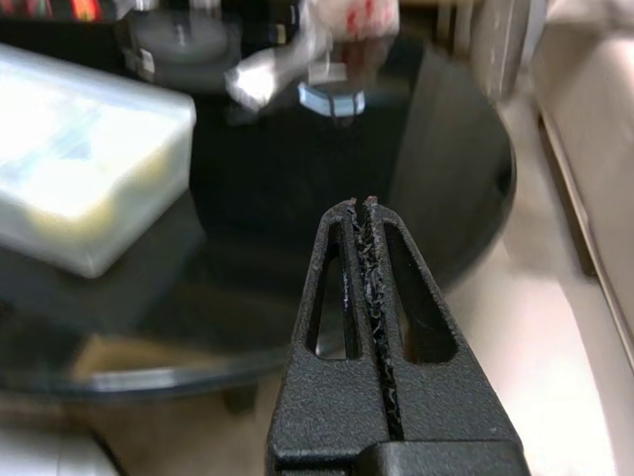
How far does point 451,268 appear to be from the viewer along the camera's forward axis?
440 mm

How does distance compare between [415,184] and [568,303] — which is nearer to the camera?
[415,184]

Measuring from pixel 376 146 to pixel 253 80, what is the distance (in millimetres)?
190

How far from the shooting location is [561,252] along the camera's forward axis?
3.343ft

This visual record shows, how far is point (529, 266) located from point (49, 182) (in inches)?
33.41

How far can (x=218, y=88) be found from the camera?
0.621 meters

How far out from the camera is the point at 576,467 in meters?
0.645

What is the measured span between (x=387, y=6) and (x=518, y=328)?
0.618 metres

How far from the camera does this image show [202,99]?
1.954ft

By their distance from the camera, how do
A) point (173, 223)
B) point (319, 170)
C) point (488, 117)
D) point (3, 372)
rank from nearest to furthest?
point (3, 372), point (173, 223), point (319, 170), point (488, 117)

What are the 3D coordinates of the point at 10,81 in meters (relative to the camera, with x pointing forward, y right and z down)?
(0.463, -0.308, -0.157)

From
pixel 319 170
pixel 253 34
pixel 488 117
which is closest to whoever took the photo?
pixel 319 170

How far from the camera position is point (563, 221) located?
1.130m

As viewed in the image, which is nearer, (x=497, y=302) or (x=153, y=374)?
(x=153, y=374)

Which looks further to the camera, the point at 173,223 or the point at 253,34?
the point at 253,34

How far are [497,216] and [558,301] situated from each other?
453 millimetres

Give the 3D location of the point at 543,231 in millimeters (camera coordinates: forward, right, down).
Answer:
(1077, 521, -15)

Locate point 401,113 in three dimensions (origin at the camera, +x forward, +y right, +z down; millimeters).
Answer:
(628, 112, -168)

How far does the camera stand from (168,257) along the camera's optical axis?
0.415 meters

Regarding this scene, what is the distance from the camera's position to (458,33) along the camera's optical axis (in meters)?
1.640

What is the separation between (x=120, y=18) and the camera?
0.605m

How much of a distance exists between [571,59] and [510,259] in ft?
1.978

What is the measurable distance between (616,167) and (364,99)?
1.868ft
